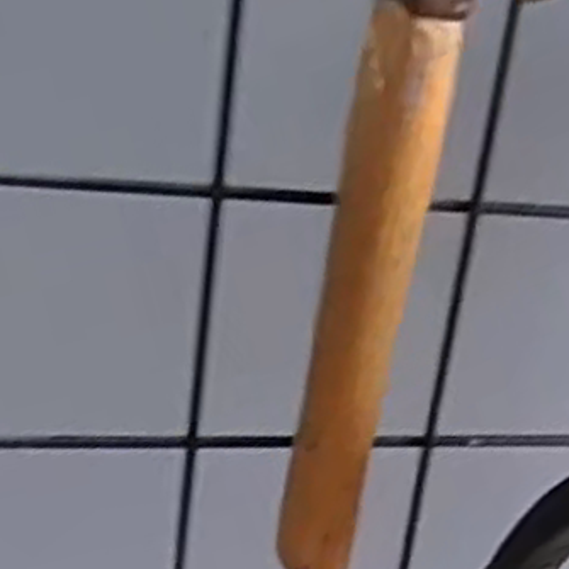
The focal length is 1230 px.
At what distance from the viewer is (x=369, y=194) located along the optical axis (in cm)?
29.4

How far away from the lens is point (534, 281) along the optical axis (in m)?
0.394

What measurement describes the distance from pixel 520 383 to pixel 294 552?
4.24 inches

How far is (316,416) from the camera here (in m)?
0.319

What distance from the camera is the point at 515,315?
1.300 ft

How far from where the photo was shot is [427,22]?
0.277 metres

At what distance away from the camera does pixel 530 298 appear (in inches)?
15.57

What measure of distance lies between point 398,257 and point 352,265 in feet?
0.041

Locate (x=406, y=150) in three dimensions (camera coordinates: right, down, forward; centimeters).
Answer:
(2.8, -3.1, 28.6)

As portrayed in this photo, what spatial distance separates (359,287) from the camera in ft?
0.990

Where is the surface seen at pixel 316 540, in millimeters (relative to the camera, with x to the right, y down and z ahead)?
(8, 68, 322)

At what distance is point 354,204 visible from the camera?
0.980 ft

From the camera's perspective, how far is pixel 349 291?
30.4 centimetres

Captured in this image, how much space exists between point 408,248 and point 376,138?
27 millimetres

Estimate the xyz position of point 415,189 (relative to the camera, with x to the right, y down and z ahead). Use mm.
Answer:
(31, -22, 289)
